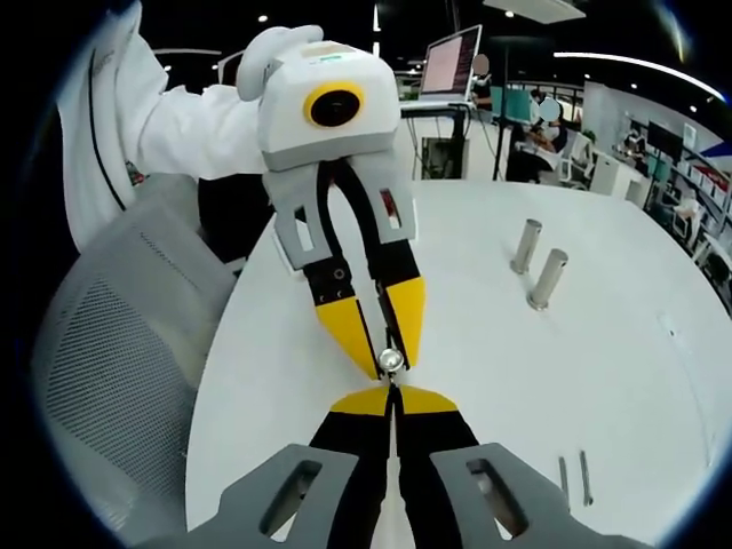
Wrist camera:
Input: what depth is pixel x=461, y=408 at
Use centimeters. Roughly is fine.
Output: 15 centimeters.
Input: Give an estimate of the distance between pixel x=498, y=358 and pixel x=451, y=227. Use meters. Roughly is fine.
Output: 0.21 meters.
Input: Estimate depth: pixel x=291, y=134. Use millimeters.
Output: 95 millimeters.
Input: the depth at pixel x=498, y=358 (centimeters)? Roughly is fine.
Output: 18 centimeters.
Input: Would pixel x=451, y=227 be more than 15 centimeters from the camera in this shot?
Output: Yes.
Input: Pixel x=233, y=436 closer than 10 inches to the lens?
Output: Yes.
